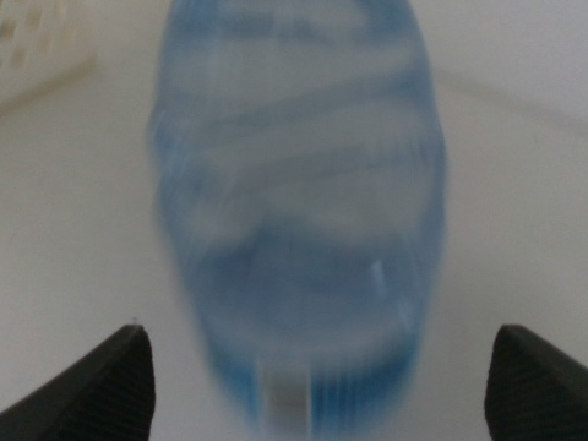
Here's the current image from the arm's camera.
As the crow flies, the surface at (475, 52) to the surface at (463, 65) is 1 cm.
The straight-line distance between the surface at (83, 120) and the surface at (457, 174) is 21 cm.
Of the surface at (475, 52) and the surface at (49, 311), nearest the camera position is the surface at (49, 311).
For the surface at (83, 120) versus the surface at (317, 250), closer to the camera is the surface at (317, 250).
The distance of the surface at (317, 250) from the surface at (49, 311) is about 11 cm.
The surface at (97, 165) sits 28 cm from the camera.
